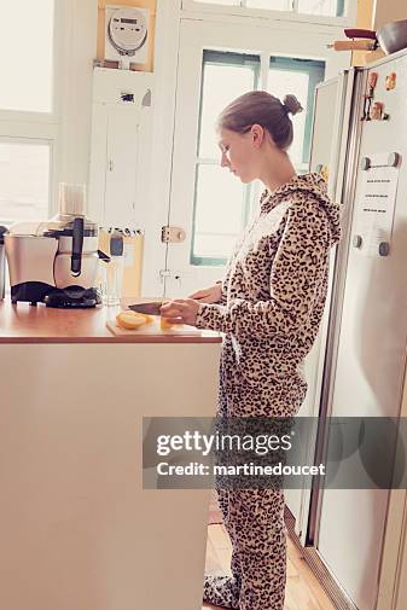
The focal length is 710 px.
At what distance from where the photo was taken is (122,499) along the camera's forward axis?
1826mm

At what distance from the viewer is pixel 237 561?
2143mm

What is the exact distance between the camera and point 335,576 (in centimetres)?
217

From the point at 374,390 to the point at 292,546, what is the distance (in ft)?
2.95

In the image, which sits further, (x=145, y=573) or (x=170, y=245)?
(x=170, y=245)

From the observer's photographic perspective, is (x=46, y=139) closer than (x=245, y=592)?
No

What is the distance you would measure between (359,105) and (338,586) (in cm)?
146

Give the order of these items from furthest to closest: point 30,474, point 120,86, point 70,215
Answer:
1. point 120,86
2. point 70,215
3. point 30,474

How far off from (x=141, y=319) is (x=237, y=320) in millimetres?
257

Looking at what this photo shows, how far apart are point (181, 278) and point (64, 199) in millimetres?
1249

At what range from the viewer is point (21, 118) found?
311 centimetres

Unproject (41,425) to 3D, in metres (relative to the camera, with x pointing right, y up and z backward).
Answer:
(-0.39, -0.29, -1.72)

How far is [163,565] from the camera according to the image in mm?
1905

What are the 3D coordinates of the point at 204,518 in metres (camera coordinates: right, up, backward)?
(0.00, -0.58, -1.91)

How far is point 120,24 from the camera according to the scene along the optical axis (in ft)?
9.76

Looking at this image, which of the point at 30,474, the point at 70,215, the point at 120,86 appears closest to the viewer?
the point at 30,474

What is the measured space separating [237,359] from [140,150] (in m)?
1.56

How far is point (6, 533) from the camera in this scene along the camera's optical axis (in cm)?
174

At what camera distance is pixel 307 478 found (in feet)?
7.88

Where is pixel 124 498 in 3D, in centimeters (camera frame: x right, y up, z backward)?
(-20, -50, -183)

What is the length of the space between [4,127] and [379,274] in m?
1.92

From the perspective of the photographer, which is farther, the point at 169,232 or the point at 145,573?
the point at 169,232

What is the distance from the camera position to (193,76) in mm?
3164
